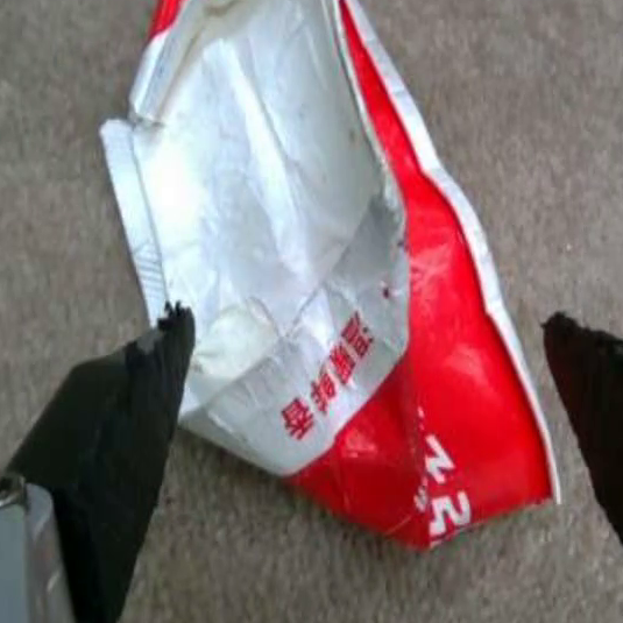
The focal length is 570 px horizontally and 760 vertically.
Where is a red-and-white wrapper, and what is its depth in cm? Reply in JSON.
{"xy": [292, 207], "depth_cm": 14.4}
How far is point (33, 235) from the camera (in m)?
0.148
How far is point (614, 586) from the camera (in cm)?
18.2
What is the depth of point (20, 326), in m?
0.140
